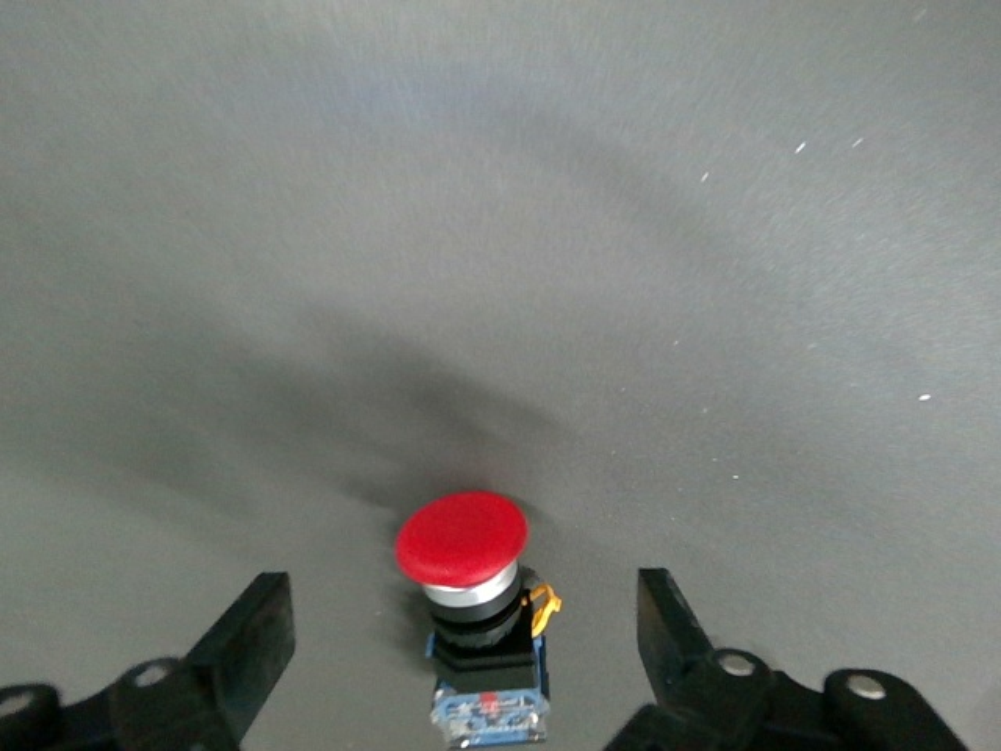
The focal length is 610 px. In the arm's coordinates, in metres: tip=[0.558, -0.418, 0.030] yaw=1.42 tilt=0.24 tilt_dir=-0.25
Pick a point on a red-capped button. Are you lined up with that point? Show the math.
Red-capped button: pixel (471, 601)
Where the gripper would land: (468, 599)
Offset right in the picture ≈ 0.001 m
Offset up in the picture ≈ -0.001 m
Picture right, in the arm's axes = (cos(yaw), sin(yaw)) = (cos(1.42), sin(1.42)) = (0.150, 0.989)
Picture up, in the arm's axes = (-sin(yaw), cos(yaw)) = (-0.989, 0.150)
Move = offset right × picture right + offset up × picture up = 0.001 × (0.150, 0.989) + (-0.001) × (-0.989, 0.150) = (0.001, 0.001) m
Target = tip + move = (0.558, -0.418) + (0.001, 0.001) = (0.559, -0.417) m
Distance to move = √(0.001² + 0.001²) = 0.001 m
Lined up (within 0.02 m)? 0.001 < 0.02, so yes
